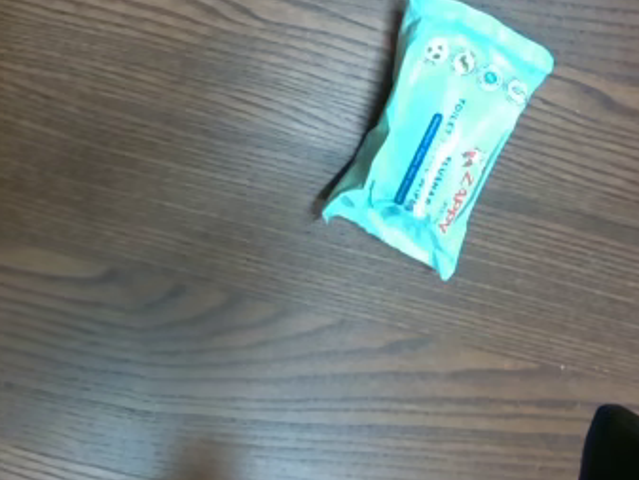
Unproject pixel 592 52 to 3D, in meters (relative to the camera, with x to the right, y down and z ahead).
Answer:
(0.146, -0.102, 0.346)

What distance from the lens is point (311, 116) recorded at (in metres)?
0.33

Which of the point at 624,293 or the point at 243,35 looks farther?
the point at 624,293

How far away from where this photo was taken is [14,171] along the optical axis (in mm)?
320

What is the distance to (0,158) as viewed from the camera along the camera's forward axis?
31.8 centimetres

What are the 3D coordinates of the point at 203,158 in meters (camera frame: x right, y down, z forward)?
(-0.064, -0.045, 0.331)

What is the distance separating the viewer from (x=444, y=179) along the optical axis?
1.031ft

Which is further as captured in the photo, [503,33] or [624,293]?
[624,293]

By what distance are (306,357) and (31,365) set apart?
15.9 centimetres

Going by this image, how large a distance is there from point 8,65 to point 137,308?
5.90 inches

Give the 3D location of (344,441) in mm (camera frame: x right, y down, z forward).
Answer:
(13, 119, 371)

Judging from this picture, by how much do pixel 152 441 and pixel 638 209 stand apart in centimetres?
30.8

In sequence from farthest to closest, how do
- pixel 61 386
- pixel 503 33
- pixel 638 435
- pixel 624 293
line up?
pixel 624 293 > pixel 61 386 > pixel 503 33 > pixel 638 435

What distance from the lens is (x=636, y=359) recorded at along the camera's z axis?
1.256 ft

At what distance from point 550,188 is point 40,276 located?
0.951 feet

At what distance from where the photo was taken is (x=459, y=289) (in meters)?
0.36

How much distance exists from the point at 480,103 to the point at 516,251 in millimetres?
94

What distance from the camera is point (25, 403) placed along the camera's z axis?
34.5 centimetres

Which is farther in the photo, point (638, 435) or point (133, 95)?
point (133, 95)

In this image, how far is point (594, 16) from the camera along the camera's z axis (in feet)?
1.12

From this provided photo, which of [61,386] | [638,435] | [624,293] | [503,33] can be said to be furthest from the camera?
[624,293]

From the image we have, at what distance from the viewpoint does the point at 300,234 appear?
1.133ft

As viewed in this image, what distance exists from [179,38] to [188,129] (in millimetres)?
48
